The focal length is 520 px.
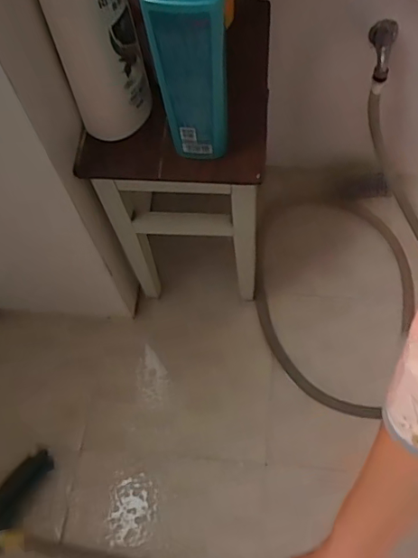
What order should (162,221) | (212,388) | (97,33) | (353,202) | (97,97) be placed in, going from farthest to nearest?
(353,202) → (212,388) → (162,221) → (97,97) → (97,33)

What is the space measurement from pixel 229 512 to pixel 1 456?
0.42m

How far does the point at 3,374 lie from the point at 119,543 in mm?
352

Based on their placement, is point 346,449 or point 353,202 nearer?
point 346,449

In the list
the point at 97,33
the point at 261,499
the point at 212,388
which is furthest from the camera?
the point at 212,388

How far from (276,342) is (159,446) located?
265 millimetres

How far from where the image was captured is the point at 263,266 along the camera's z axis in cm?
98.6

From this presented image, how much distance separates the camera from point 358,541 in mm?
417

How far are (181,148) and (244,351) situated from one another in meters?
0.45

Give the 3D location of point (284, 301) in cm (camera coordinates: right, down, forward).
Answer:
(14.3, 4.1, 96.7)

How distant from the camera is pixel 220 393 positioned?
3.012 feet

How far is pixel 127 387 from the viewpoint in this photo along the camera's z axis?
91.8 cm

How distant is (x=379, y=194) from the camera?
1036mm

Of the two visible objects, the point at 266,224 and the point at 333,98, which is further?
the point at 266,224

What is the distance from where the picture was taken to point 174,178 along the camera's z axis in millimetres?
615

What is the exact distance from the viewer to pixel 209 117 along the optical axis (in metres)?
0.55

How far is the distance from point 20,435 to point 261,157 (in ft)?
2.24

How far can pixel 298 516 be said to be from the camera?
80.9 centimetres

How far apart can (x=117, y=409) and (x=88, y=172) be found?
0.44 meters

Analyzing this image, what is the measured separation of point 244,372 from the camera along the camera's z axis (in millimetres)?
927

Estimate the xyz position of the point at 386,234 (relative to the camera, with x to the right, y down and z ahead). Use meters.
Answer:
(0.346, -0.087, 0.980)

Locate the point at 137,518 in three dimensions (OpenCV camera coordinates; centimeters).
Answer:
(-10.5, 36.0, 82.1)

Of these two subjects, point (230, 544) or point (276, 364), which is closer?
point (230, 544)
